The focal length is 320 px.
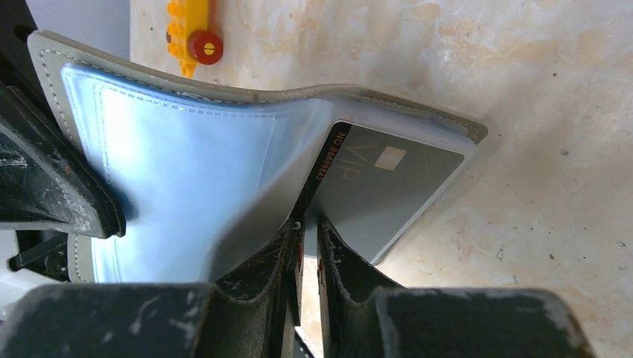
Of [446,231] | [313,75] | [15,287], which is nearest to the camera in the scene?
[446,231]

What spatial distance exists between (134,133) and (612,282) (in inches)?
6.47

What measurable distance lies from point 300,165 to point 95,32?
0.536 metres

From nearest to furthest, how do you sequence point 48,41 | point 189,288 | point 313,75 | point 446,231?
point 189,288 < point 48,41 < point 446,231 < point 313,75

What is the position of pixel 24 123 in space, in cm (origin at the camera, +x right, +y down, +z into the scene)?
(-9.0, -1.8, 9.8)

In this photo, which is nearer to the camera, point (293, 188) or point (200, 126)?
point (200, 126)

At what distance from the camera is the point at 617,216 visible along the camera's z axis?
0.110 meters

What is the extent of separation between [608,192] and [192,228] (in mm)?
144

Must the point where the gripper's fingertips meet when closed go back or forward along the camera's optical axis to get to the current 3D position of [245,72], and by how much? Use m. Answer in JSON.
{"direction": "forward", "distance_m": 0.111}

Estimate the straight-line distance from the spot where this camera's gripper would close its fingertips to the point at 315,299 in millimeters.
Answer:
119

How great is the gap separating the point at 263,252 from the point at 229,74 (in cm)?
22.1

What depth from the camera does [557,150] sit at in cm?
11.9

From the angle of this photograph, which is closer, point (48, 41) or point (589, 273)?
point (48, 41)

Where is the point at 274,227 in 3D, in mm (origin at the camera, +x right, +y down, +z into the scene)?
(-17, 19, 131)

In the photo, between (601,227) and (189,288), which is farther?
(601,227)

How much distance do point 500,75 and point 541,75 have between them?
0.014 meters

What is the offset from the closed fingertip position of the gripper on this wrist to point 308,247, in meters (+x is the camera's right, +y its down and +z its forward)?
(0.000, 0.013, 0.011)

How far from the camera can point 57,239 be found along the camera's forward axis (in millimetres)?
279

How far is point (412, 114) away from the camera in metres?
0.117

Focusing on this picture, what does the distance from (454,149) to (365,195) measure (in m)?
0.039

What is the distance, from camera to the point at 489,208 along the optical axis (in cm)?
14.1

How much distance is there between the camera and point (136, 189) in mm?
99

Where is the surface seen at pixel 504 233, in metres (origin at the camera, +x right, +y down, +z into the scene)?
(0.081, 0.022, 0.138)

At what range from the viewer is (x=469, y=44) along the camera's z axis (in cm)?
13.5

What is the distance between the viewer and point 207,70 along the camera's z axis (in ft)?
1.005

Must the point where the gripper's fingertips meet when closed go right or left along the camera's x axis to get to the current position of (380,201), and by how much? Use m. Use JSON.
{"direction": "right", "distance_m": 0.031}

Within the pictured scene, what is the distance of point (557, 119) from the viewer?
0.118 metres
